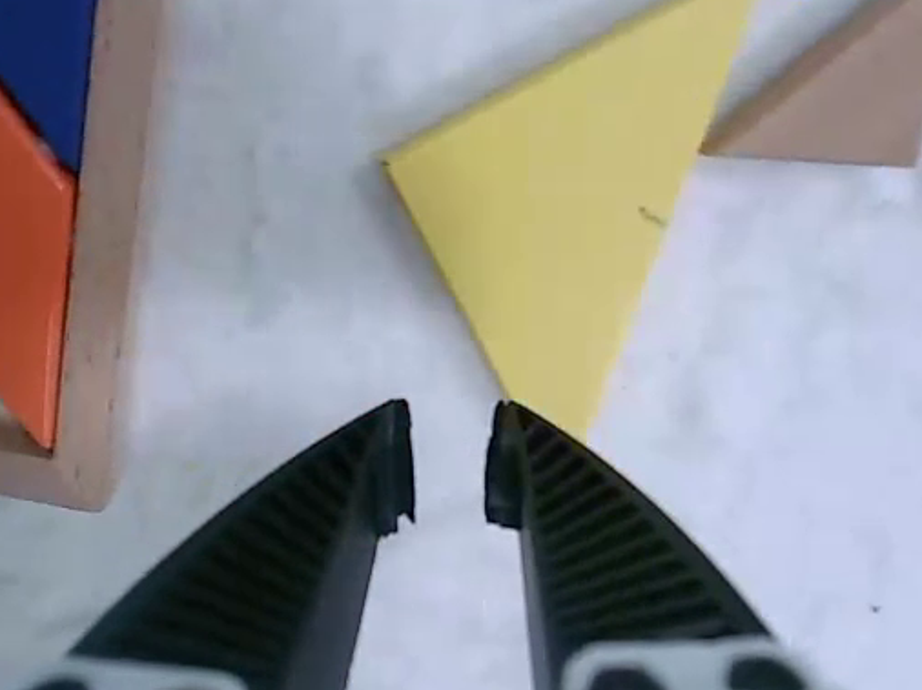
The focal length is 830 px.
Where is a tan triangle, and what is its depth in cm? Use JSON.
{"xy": [862, 82], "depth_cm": 12.6}
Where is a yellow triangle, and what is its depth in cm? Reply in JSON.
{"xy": [589, 219], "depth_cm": 13.5}
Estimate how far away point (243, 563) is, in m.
0.09
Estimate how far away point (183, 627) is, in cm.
8.5
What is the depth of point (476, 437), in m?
0.15
